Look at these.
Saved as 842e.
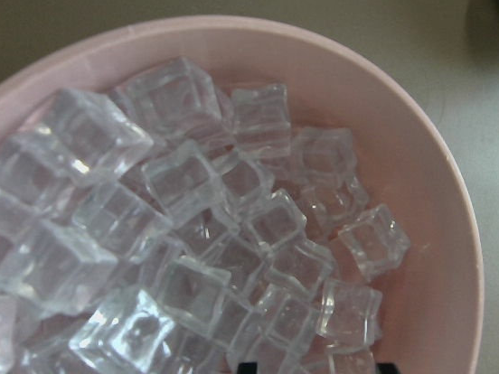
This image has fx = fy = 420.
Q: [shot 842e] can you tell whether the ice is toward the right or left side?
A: Right.
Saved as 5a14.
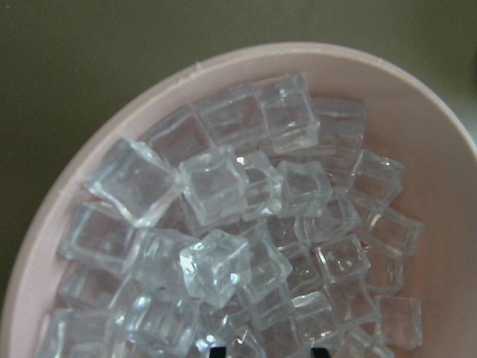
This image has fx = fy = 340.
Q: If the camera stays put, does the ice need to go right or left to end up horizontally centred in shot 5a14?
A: Right.
